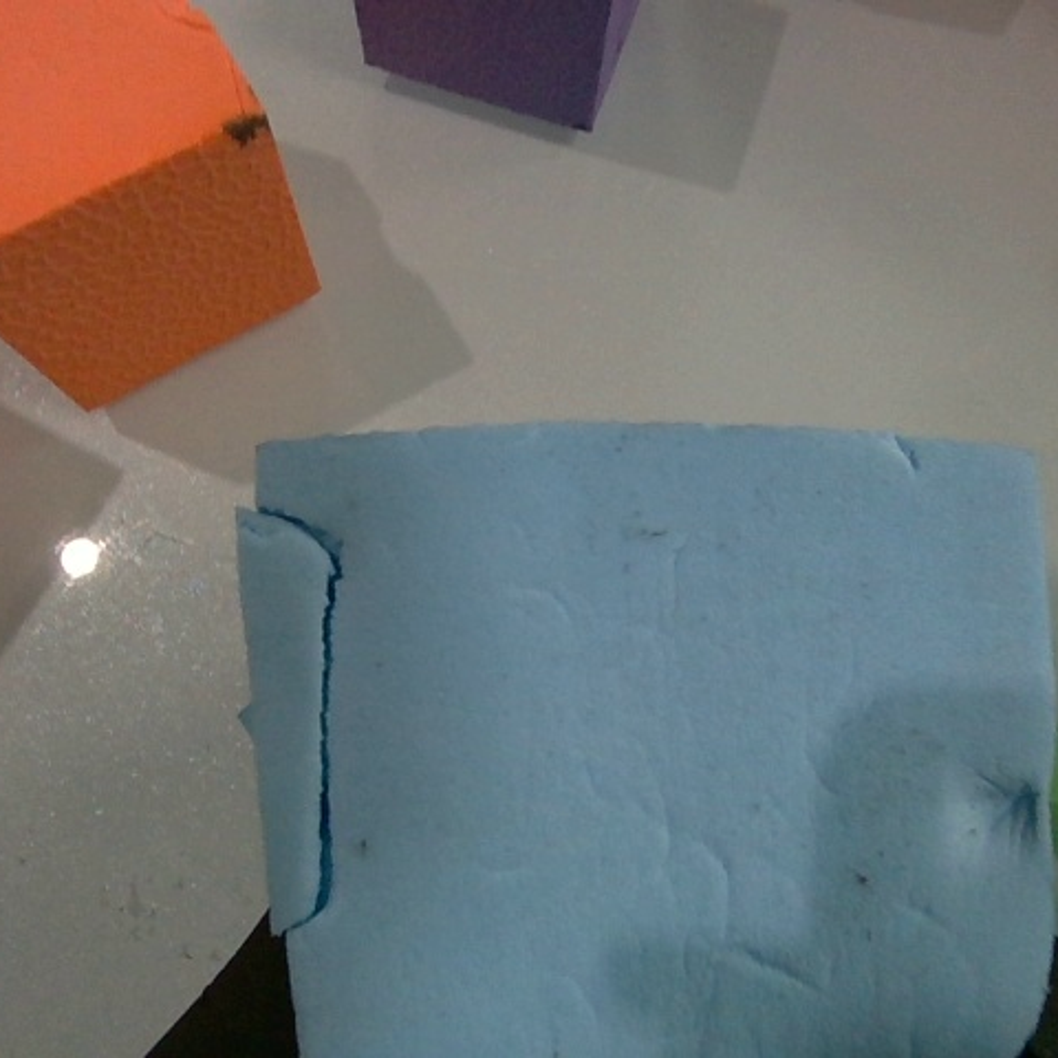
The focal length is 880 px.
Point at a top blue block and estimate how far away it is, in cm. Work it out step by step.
Position in the image: (675, 728)
Opposite edges: (252, 740), (1054, 740)
Size in the image = 1054 - 252 = 802 px
True size: about 5.8 cm
Depth = focal length * true size / size in the image = 880 * 5.8 / 802 = 6.4 cm
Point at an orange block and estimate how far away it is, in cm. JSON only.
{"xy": [102, 197], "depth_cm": 14.1}
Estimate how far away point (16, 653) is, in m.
0.185
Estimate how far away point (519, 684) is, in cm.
6.2
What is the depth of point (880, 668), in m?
0.063
